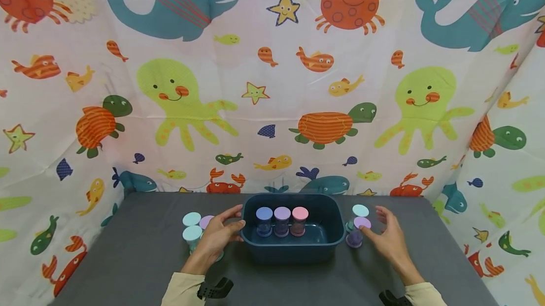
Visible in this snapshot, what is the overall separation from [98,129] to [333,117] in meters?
0.630

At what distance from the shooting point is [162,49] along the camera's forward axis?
20.74 inches

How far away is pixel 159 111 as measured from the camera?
0.629 m

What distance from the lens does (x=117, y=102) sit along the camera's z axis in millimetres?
620

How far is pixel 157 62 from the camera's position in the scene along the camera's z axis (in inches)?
21.59

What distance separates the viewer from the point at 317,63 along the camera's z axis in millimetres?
522

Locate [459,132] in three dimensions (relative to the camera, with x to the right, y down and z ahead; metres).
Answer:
(0.520, -0.064, 0.635)

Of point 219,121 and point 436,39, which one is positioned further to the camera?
point 219,121

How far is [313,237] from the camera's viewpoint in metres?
0.682

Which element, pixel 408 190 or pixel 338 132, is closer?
pixel 338 132

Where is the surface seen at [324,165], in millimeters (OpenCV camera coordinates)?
(161, 45, 732)

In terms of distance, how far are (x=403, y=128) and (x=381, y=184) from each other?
250mm

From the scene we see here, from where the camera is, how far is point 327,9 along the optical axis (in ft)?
1.494

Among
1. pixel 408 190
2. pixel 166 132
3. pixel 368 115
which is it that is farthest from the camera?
pixel 408 190

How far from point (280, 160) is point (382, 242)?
35.8cm

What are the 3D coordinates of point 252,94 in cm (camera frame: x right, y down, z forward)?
(-4.6, -15.7, 57.8)

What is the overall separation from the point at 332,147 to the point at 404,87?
246 mm

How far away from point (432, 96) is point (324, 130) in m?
0.280

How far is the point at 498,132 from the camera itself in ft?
1.896

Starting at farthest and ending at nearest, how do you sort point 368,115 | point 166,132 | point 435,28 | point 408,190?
point 408,190 → point 166,132 → point 368,115 → point 435,28

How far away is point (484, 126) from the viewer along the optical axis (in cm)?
62.2

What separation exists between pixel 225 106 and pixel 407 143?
0.518 metres
